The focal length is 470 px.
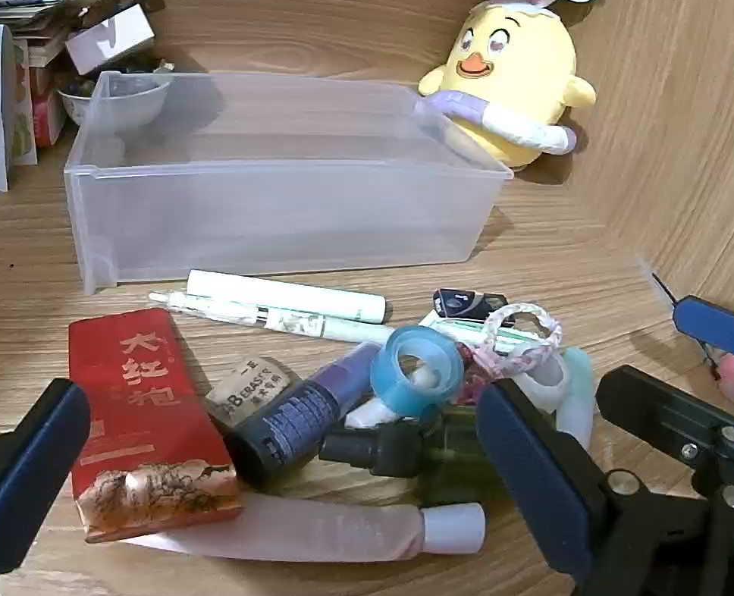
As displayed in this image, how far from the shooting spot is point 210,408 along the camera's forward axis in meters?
0.18

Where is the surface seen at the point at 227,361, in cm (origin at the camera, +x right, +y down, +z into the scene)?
(-6.7, 3.1, 21.7)

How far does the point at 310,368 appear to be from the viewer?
228 millimetres

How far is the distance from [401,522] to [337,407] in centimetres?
5.5

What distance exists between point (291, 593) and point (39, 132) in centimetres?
36.8

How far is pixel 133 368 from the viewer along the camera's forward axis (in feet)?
0.62

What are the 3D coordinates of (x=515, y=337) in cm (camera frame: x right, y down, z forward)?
(8.5, 2.3, 25.6)

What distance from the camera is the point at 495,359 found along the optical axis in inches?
8.90

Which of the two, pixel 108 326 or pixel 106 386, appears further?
pixel 108 326

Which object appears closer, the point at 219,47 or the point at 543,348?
the point at 543,348

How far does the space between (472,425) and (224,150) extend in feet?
0.96

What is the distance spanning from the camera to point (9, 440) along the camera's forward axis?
0.07 meters

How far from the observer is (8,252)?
22.5 centimetres

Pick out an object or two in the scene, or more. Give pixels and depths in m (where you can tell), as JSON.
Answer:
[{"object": "red box", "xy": [140, 413], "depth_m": 0.160}, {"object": "dark purple bottle", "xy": [307, 413], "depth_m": 0.178}, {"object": "blue tape roll", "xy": [425, 368], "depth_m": 0.216}, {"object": "pink tube", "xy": [322, 531], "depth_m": 0.154}, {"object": "clear plastic bin", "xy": [284, 208]}, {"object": "yellow chick plush", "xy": [512, 79], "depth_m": 0.386}]

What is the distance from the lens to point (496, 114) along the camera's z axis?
15.05 inches

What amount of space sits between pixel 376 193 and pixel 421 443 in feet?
0.46

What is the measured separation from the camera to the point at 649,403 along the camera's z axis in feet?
0.39

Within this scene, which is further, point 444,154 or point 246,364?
point 444,154
